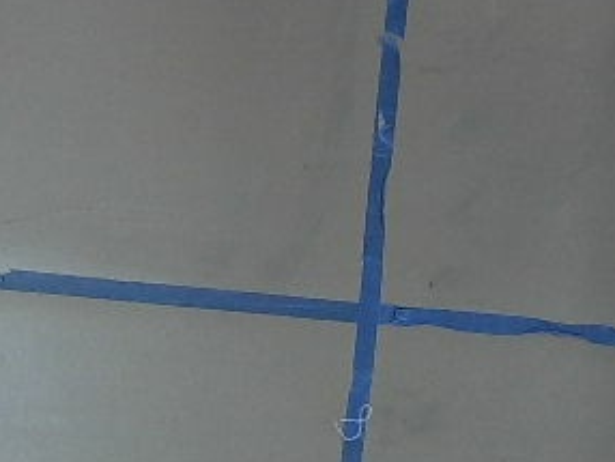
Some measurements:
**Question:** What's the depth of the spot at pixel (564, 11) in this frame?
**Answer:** Estimated at 0.495 m.

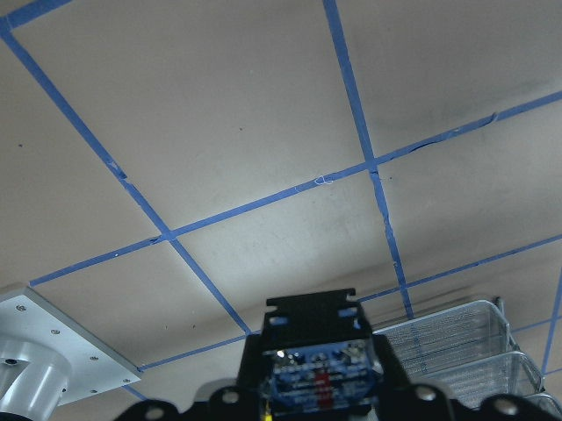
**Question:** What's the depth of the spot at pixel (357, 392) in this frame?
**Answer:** Estimated at 0.134 m.

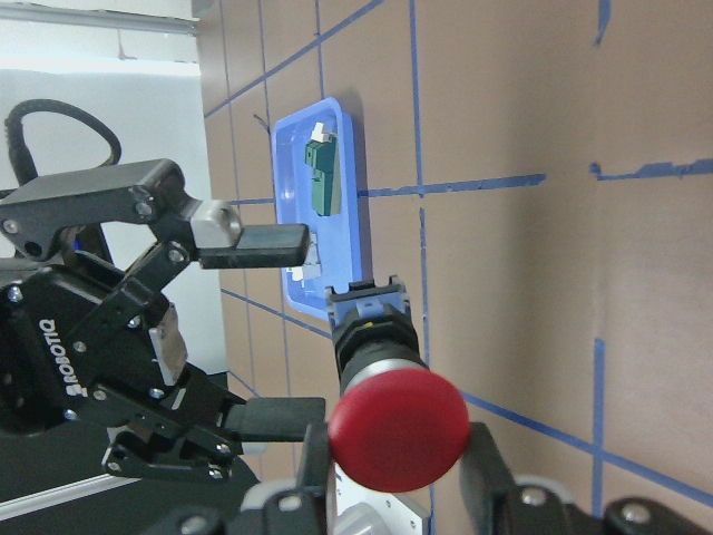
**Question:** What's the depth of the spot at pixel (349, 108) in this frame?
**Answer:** Estimated at 0.742 m.

